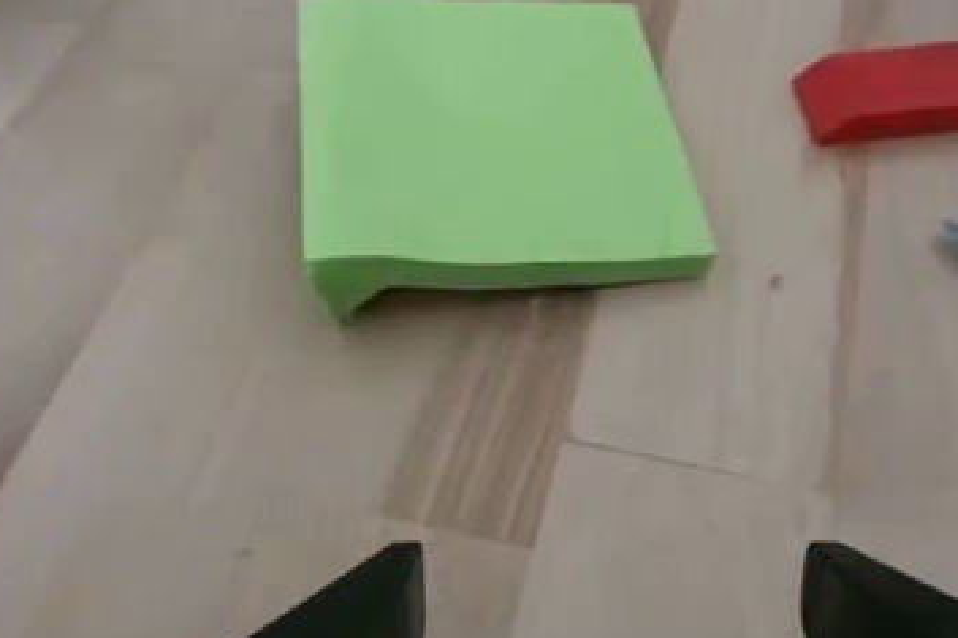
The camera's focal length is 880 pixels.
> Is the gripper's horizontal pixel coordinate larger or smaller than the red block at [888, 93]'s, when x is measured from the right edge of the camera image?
larger
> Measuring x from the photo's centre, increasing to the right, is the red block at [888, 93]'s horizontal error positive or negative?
positive
